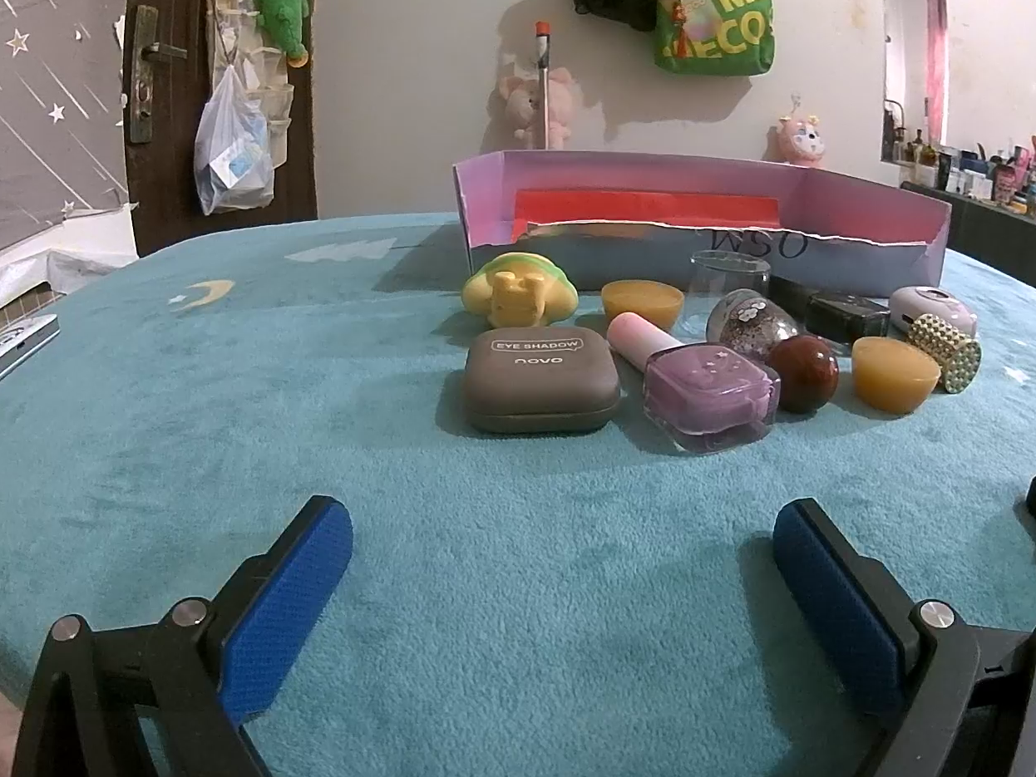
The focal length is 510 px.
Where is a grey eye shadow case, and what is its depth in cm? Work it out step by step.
Location: (529, 380)
Edges: (463, 382), (618, 378)
Apparent size = sqrt((618 - 463)^2 + (382 - 378)^2) = 155 px
True size ≈ 4.7 cm
Depth = focal length * true size / apparent size = 510 * 4.7 / 155 = 15.5 cm
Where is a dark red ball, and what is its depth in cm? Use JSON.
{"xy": [806, 365], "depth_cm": 15.5}
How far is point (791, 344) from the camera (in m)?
0.16
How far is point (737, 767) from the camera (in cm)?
6.0
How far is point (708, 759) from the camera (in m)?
0.06
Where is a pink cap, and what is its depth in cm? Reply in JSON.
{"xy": [630, 335], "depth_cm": 19.0}
